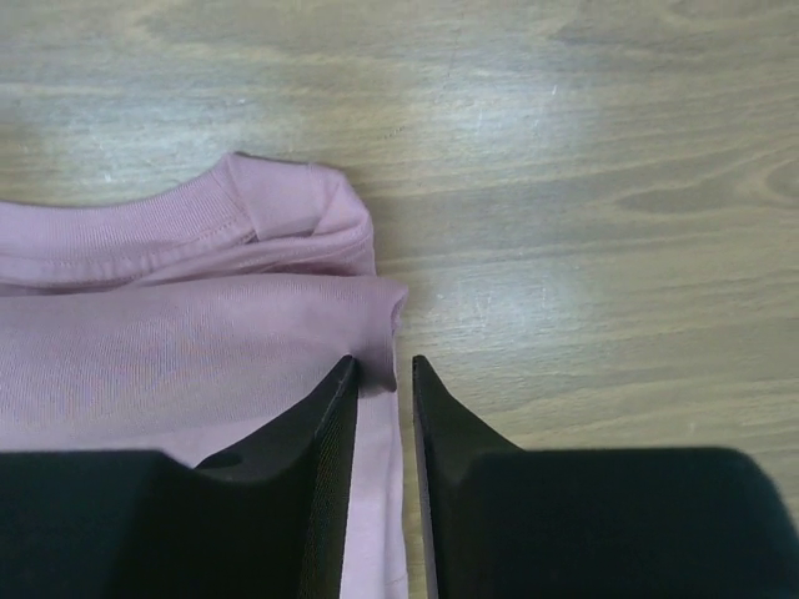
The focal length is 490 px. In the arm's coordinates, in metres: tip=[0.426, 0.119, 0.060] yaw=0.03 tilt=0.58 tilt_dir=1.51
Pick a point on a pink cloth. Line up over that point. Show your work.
Pink cloth: pixel (170, 318)
Going straight down, the gripper lands at: (382, 349)
Offset right in the picture ~ -0.071 m
Offset up in the picture ~ 0.010 m
Picture right, in the arm's axes = (cos(yaw), sin(yaw)) = (cos(0.03), sin(0.03)) = (1.000, 0.030)
Picture up, in the arm's axes = (-sin(yaw), cos(yaw)) = (-0.030, 1.000)
Move = offset right * picture right + offset up * picture up = -0.071 * (1.000, 0.030) + 0.010 * (-0.030, 1.000) = (-0.071, 0.008) m
Target = tip + move = (0.426, 0.119) + (-0.071, 0.008) = (0.355, 0.127) m
Length of the move = sqrt((-0.071)**2 + 0.008**2) = 0.071 m
Lined up before moving (within 0.02 m)? 0.071 >= 0.02, so no
